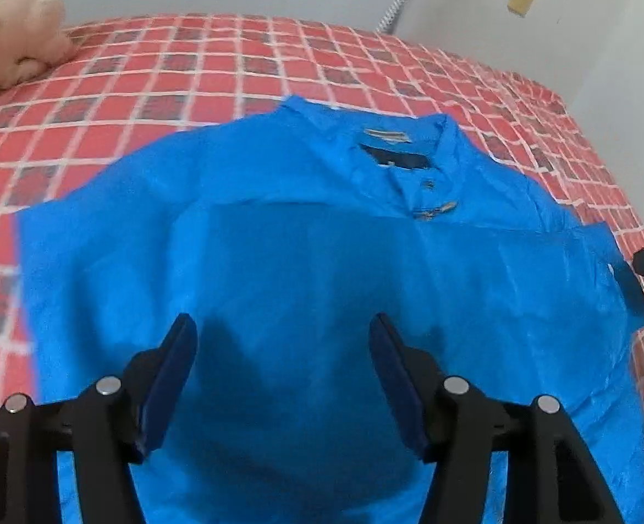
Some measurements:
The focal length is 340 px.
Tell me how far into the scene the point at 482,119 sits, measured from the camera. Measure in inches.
~15.5 in
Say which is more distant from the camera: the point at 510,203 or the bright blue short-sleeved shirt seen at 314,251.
the point at 510,203
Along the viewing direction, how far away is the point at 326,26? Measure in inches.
~18.1 in
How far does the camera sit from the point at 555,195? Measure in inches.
~13.8 in
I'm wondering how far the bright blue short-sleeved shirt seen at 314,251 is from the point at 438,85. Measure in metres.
~0.384 m
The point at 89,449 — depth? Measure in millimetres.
~49 mm
